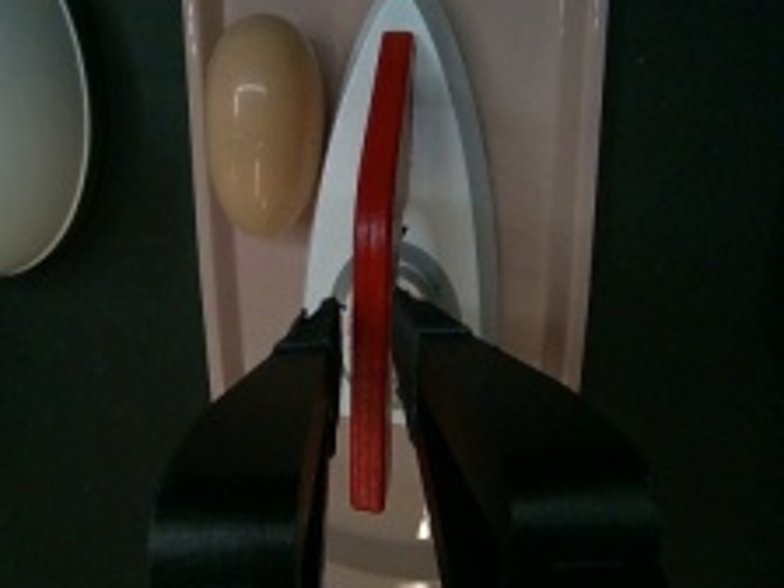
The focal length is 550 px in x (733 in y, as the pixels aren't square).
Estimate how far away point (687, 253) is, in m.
0.201
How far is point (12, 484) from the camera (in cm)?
31.0
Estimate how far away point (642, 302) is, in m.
0.208
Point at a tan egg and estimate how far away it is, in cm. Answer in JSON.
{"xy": [253, 113], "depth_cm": 18.9}
